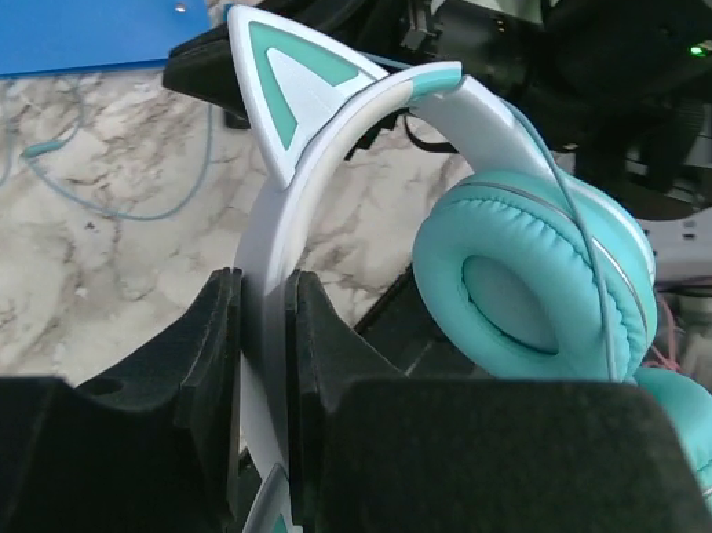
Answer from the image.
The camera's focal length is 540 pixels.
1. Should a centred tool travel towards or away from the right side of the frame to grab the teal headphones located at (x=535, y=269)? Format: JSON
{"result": "towards"}
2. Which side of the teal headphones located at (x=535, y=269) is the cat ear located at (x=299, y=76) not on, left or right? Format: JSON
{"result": "right"}
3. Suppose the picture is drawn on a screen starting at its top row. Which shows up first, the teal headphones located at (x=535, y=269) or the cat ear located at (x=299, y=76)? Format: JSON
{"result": "the cat ear"}
